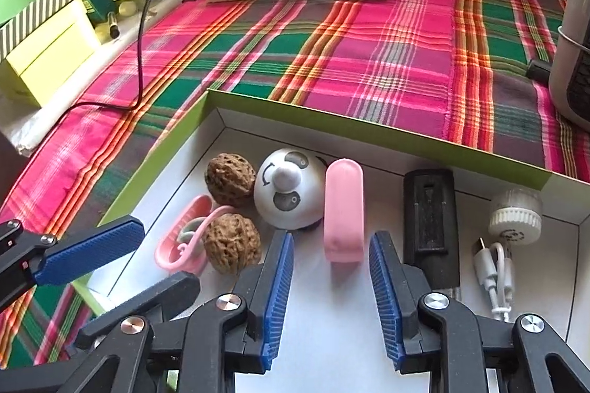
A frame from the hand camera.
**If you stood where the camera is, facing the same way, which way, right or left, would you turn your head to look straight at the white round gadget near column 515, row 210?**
Right

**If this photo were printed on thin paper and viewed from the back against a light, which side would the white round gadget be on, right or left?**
Left

